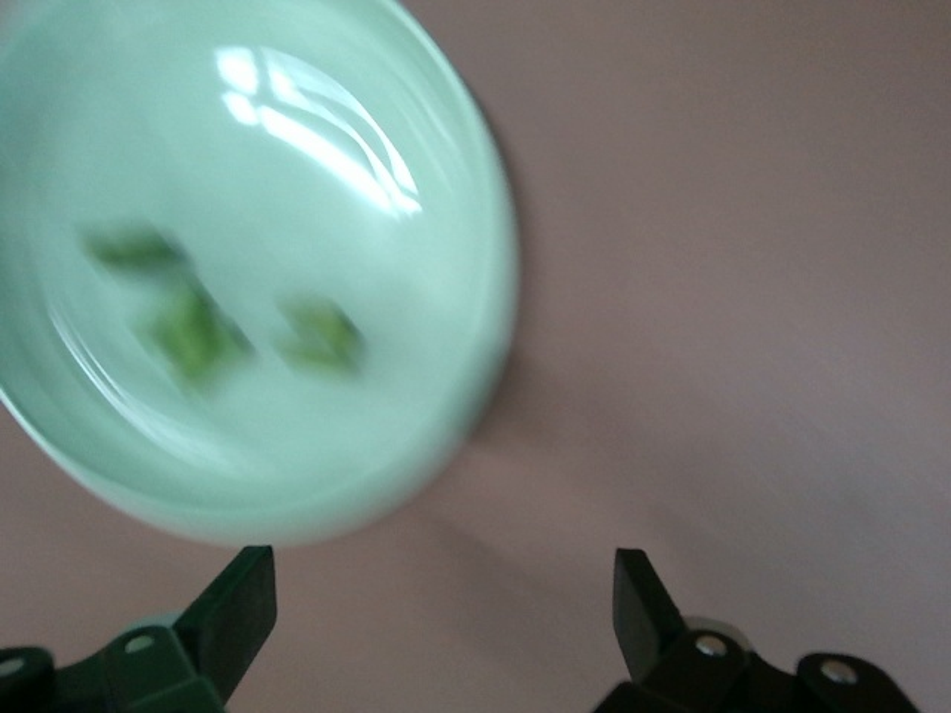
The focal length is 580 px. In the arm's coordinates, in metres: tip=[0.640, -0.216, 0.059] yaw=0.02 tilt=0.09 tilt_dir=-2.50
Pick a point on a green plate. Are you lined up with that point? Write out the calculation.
Green plate: at (269, 352)
Spot straight below the gripper: (466, 496)
Offset right in the image ~ -0.073 m
Offset up in the image ~ 0.058 m
Image right, in the arm's axes = (cos(yaw), sin(yaw)) = (cos(0.02), sin(0.02)) = (1.000, 0.020)
Image up, in the arm's axes = (-sin(yaw), cos(yaw)) = (-0.020, 1.000)
Move = offset right * image right + offset up * image up = -0.073 * (1.000, 0.020) + 0.058 * (-0.020, 1.000) = (-0.074, 0.057) m
New position = tip + move = (0.640, -0.216) + (-0.074, 0.057) = (0.566, -0.159) m
Length of the move = sqrt((-0.074)**2 + 0.057**2) = 0.093 m
Lined up (within 0.02 m)? 0.093 >= 0.02, so no
